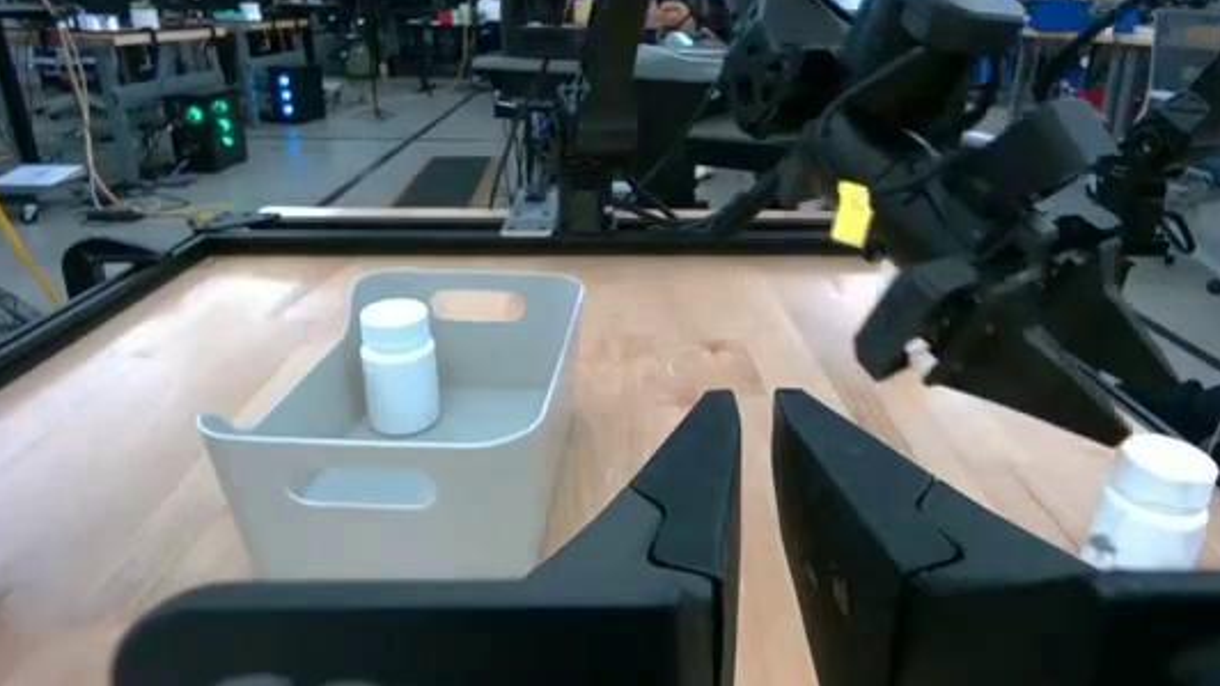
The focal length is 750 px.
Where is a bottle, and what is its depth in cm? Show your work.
Position in the image: (402, 375)
Edge pixels: (362, 371), (437, 363)
Apparent span = √((437 - 362)² + (371 - 363)²) = 75 px
Real span ≈ 4.2 cm
Depth = focal length × real span / apparent span = 750 × 4.2 / 75 = 42.0 cm
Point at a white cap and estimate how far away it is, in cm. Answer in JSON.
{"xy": [1166, 471], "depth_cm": 28.4}
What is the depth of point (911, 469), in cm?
7.8
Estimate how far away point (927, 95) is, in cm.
35.5
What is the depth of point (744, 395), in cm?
50.4
